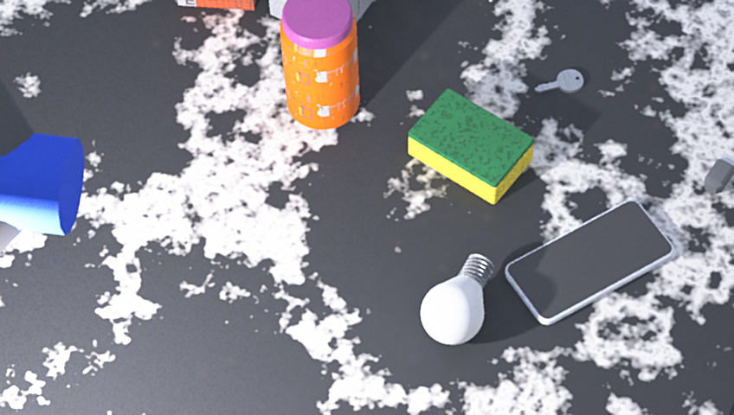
Operator: So is the sponge seen at (471, 145) further from the camera than 4 meters, would you say?
Robot: No.
Operator: Estimate how far from the lens the spot at (702, 156) is.
Robot: 2.04 meters.
Operator: How far does the phone seen at (589, 261) lie from the point of view of this shot?
Robot: 1.97 meters.
Operator: Distance of the key seen at (564, 82) from camera < 5 meters?
Robot: Yes.
Operator: what is distance of the jar seen at (320, 61) to the camera
Robot: 1.96 meters.
Operator: Under 1.2 meters from the camera, the spot at (563, 306)?
Robot: No.
Operator: What is the depth value of the spot at (25, 234)?
Robot: 2.01 meters.
